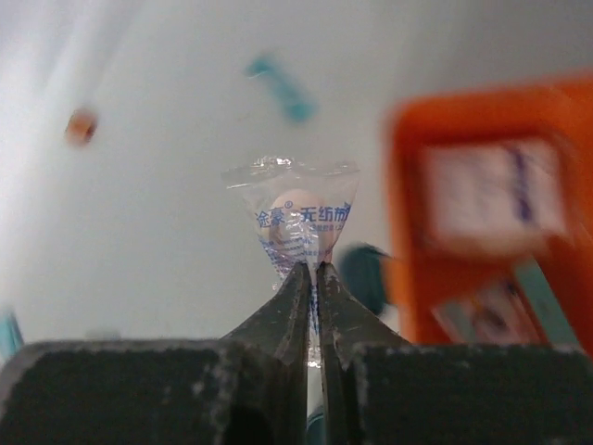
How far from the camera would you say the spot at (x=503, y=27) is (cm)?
Approximately 34.9 cm

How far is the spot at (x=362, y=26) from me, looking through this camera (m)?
Approximately 0.371 m

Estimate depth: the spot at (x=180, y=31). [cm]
Approximately 40.2 cm

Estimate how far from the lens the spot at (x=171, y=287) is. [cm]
Approximately 38.7 cm

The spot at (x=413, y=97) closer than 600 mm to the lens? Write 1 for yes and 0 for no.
1

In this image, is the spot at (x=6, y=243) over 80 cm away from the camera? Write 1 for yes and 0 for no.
0

